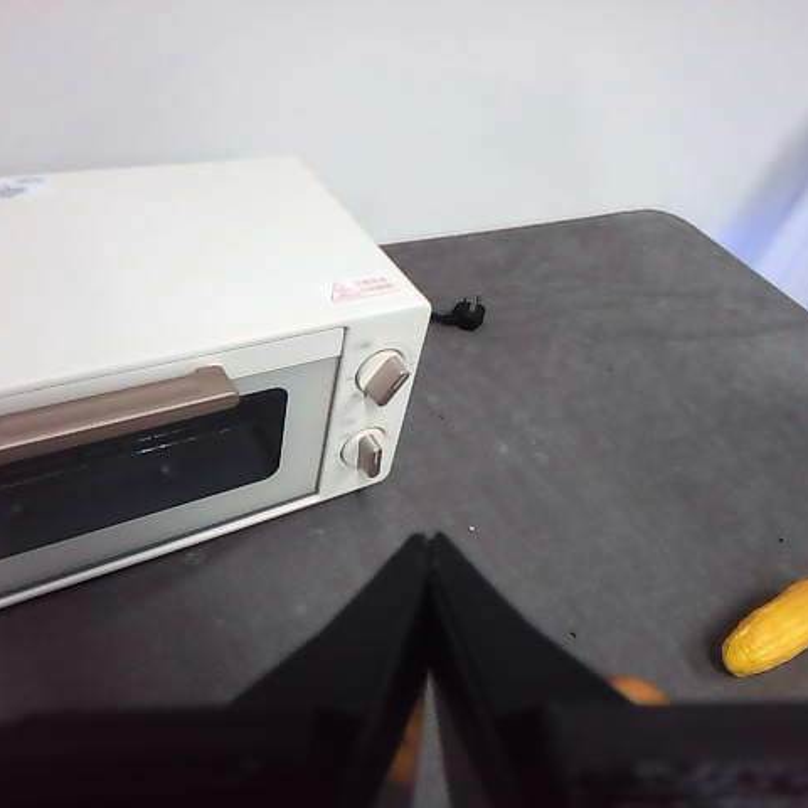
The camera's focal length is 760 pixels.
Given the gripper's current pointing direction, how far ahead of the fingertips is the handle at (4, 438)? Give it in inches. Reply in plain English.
The handle at (4, 438) lies ahead of the gripper tips, along the gripper axis, by 9.0 in.

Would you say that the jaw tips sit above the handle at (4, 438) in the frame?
No.

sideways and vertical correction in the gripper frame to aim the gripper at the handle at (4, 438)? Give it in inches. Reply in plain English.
To line the gripper up with the handle at (4, 438) in its own frame, it should move 7.9 in to the left and 2.8 in down.

